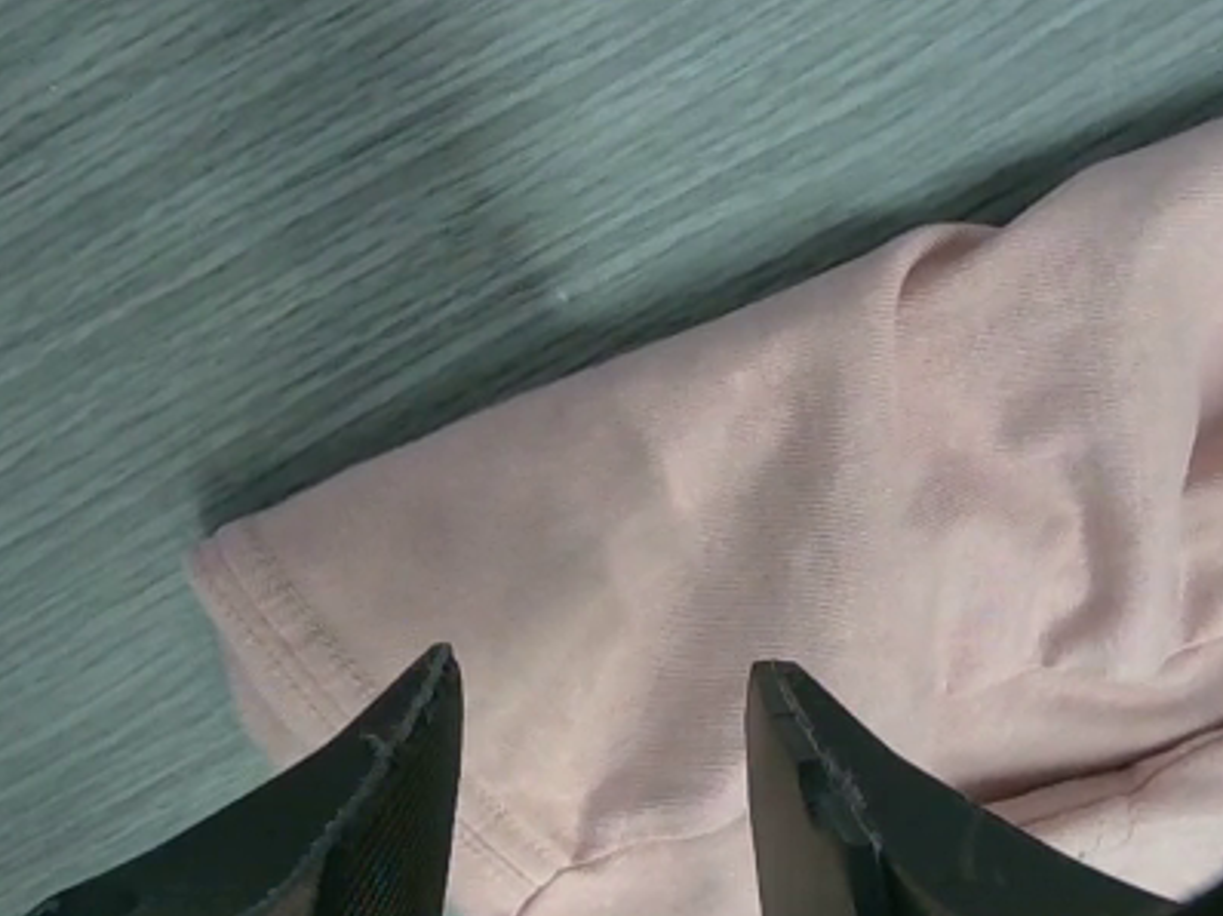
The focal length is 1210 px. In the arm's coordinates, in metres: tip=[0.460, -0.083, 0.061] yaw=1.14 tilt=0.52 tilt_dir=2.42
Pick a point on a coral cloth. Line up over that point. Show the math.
Coral cloth: at (1178, 502)
Spot straight below the gripper: (585, 594)
Offset right in the image ≈ 0.090 m
Offset up in the image ≈ 0.008 m
Image right, in the arm's axes = (cos(yaw), sin(yaw)) = (cos(1.14), sin(1.14)) = (0.418, 0.909)
Image up, in the arm's axes = (-sin(yaw), cos(yaw)) = (-0.909, 0.418)
Move = offset right × image right + offset up × image up = 0.090 × (0.418, 0.909) + 0.008 × (-0.909, 0.418) = (0.030, 0.085) m
Goal = tip + move = (0.460, -0.083) + (0.030, 0.085) = (0.490, 0.002) m
Length of the move = √(0.030² + 0.085²) = 0.090 m
Lined up before the move (within 0.02 m)? 0.090 ≥ 0.02, so no
